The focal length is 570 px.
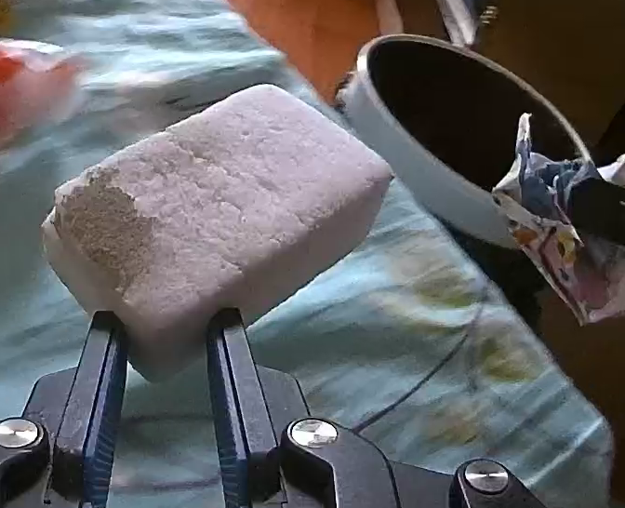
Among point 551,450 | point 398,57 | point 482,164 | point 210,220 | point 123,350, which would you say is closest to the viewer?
point 123,350

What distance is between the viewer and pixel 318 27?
1346 millimetres

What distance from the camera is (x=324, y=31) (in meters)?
1.34

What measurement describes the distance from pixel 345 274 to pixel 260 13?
125.4cm

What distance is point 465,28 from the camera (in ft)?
2.79

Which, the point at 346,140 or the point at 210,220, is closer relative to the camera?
the point at 210,220

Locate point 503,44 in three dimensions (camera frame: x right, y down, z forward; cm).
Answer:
(25.1, -24.7, 65.7)

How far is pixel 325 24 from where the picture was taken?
1.37 metres

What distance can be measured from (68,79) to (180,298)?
0.12 meters

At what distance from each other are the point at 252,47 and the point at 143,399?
204mm

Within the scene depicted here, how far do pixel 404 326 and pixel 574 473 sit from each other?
3.53 inches

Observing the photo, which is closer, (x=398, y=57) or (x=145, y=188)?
(x=145, y=188)

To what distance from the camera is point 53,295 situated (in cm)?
16.7

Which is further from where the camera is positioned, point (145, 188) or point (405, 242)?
point (405, 242)

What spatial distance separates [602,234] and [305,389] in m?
0.11

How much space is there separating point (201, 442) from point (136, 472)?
0.067 ft

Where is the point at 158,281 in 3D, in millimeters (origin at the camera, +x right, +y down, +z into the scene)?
(-30, 6, 110)

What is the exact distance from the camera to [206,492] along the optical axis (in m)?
0.15

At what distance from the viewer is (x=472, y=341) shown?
0.21 metres

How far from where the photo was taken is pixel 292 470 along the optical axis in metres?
0.08

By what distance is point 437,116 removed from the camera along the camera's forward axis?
483 mm

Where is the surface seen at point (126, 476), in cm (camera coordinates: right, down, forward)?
(-4.7, 6.2, 14.2)

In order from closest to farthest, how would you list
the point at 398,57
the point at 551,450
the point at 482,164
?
the point at 551,450 → the point at 398,57 → the point at 482,164
